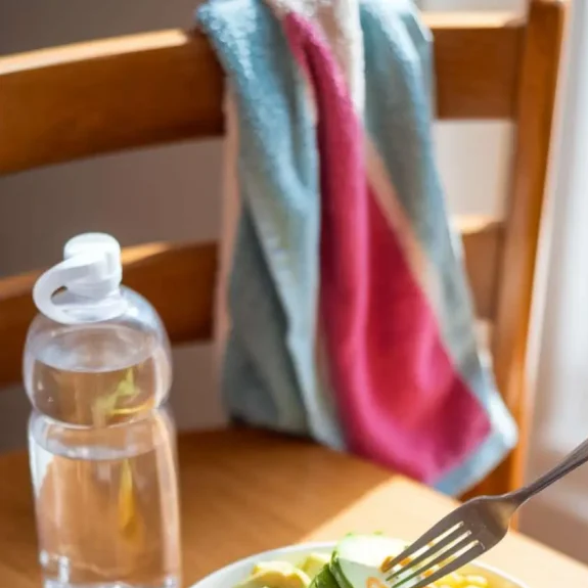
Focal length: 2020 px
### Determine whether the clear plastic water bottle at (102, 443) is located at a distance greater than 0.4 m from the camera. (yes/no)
Yes

